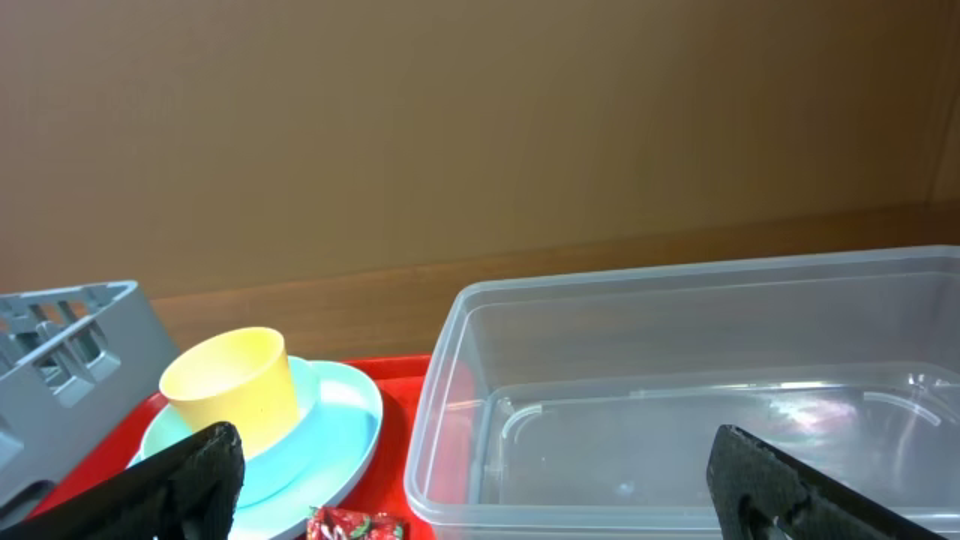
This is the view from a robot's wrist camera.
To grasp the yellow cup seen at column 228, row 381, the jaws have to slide left.
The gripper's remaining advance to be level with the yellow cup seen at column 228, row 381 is 18 centimeters.
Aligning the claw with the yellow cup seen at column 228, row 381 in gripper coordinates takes 16 centimeters left and 13 centimeters down.
